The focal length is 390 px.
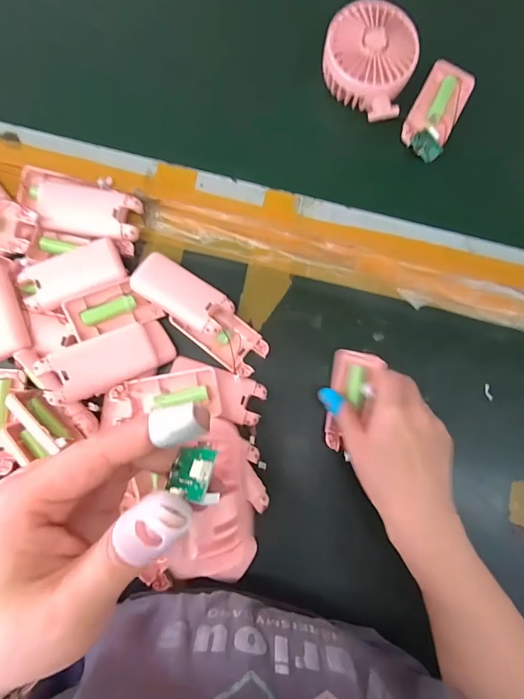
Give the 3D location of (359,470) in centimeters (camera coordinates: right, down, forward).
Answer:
(8.3, 10.3, 33.0)

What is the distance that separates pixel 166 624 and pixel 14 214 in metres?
0.367

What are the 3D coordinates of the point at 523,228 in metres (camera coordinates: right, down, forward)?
(0.417, -0.194, 0.621)

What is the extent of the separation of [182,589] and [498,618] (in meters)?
0.255

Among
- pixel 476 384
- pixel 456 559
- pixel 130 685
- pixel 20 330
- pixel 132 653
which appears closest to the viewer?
pixel 130 685

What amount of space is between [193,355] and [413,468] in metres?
0.221

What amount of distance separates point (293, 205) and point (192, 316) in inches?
5.95

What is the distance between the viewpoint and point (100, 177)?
1.235ft

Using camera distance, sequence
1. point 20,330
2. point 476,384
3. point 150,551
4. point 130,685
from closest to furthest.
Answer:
point 150,551
point 130,685
point 20,330
point 476,384

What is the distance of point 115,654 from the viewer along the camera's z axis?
24.1 cm

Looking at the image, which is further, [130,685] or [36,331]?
[36,331]

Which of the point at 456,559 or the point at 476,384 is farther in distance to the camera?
the point at 476,384

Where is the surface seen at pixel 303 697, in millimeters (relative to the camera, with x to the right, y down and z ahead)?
(25, 210, 234)

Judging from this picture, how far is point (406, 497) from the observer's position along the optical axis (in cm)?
30.4

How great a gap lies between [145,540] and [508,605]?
294 mm

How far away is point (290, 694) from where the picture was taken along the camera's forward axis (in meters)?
0.234

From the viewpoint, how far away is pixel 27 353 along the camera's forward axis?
0.349 metres

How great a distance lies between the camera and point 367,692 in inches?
9.84

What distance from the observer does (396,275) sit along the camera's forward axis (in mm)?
393

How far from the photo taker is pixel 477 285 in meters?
0.392

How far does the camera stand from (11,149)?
382 millimetres

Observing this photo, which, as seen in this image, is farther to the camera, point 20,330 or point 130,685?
point 20,330

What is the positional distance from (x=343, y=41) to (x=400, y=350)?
30.2 centimetres
